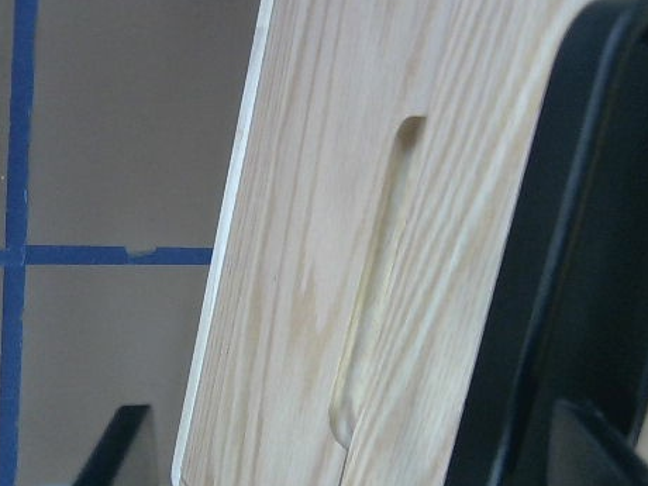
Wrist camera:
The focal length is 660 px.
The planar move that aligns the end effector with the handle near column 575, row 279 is 4.5 centimeters to the right and 3.8 centimeters up.
